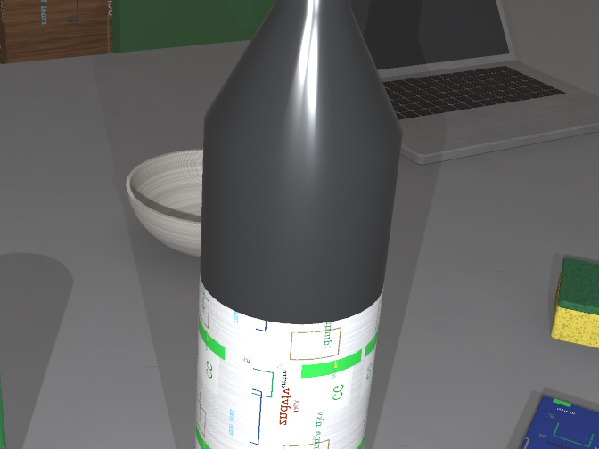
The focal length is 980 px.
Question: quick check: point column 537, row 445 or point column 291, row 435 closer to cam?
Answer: point column 291, row 435

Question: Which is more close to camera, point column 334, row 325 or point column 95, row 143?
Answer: point column 334, row 325

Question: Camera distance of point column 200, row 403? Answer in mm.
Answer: 484 millimeters

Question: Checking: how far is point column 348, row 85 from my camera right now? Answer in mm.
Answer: 401 millimeters

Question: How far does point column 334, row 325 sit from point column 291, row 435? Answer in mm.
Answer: 61 millimeters

